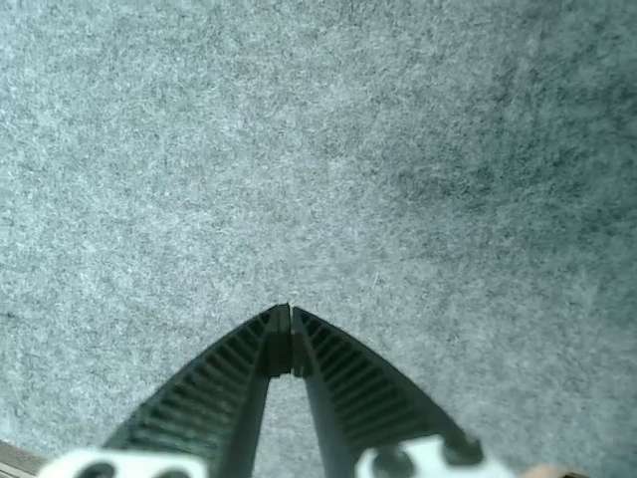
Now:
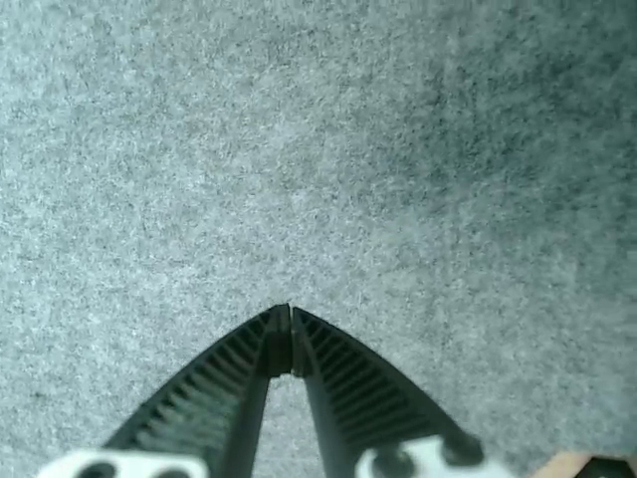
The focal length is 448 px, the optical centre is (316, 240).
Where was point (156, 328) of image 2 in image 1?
[155, 269]
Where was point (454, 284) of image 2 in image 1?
[473, 283]
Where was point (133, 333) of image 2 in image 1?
[129, 269]
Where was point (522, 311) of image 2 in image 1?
[534, 322]
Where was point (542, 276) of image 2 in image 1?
[562, 292]
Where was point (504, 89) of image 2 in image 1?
[571, 101]
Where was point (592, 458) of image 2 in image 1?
[566, 475]
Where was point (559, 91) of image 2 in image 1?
[624, 115]
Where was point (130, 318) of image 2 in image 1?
[129, 253]
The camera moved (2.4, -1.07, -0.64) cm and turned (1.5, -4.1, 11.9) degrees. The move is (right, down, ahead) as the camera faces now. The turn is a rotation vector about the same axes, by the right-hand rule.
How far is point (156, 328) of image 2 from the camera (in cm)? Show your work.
Same point in image 1: (155, 269)
Lens distortion: small
With the camera's turn undone = (155, 269) rotated by (-1.5, 4.1, -11.9) degrees = (200, 309)
Disparity in x = 200 - 156 = 44 px
Pixels from centre = 200 - 316 = -116 px
Depth = (focal length * move right - pixels from centre * move ahead) / disparity = (448 * 2.4 - (-116) * (-0.64)) / 44 = (1075.2 - 74.24) / 44 = 1000.96 / 44 = 22.7 cm
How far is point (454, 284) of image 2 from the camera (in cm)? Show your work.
Same point in image 1: (473, 283)
Lens distortion: small
With the camera's turn undone = (473, 283) rotated by (-1.5, 4.1, -11.9) degrees = (517, 258)
Disparity in x = 517 - 454 = 63 px
Pixels from centre = 517 - 316 = 201 px
Depth = (focal length * move right - pixels from centre * move ahead) / disparity = (448 * 2.4 - 201 * (-0.64)) / 63 = (1075.2 - (-128.64)) / 63 = 1203.84 / 63 = 19.1 cm
